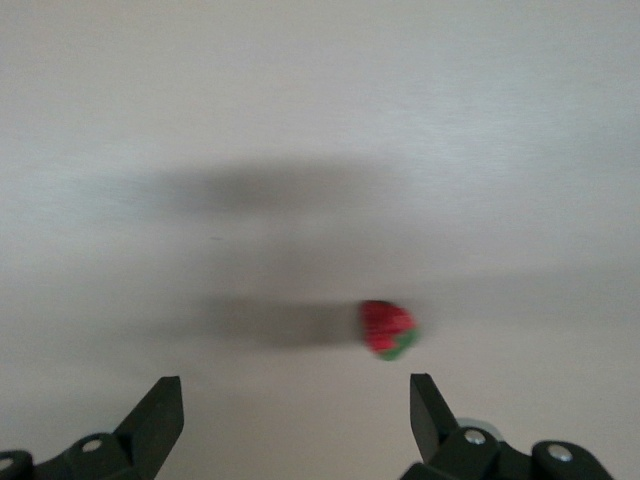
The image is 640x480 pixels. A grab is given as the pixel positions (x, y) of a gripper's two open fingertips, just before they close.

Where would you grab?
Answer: [[348, 335], [431, 322]]

